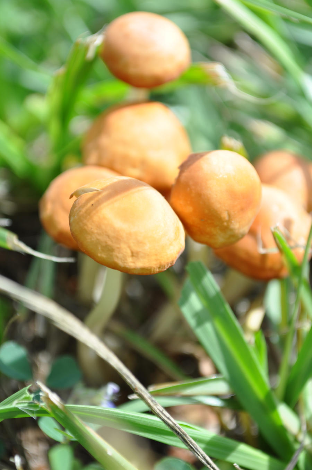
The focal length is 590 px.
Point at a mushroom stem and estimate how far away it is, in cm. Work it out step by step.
Pixel: (100, 321)
Edges: (86, 379), (113, 269)
Size in the image = √((113 - 86)² + (379 - 269)²) = 113 px
True size ≈ 2.7 cm
Distance from the camera = focal length · true size / size in the image = 590 · 2.7 / 113 = 14.1 cm
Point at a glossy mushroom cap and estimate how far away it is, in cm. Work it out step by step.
Pixel: (126, 226)
Edges: (75, 201), (181, 252)
Size in the image = √((181 - 75)² + (252 - 201)²) = 118 px
True size ≈ 2.1 cm
Distance from the camera = focal length · true size / size in the image = 590 · 2.1 / 118 = 10.5 cm
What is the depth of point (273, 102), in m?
0.186
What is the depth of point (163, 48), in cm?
13.4
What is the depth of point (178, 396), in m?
0.129
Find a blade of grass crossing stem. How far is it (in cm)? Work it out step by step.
Pixel: (232, 353)
Edges: (187, 266), (289, 458)
Size in the image = √((289 - 187)² + (458 - 266)²) = 217 px
True size ≈ 4.6 cm
Distance from the camera = focal length · true size / size in the image = 590 · 4.6 / 217 = 12.5 cm
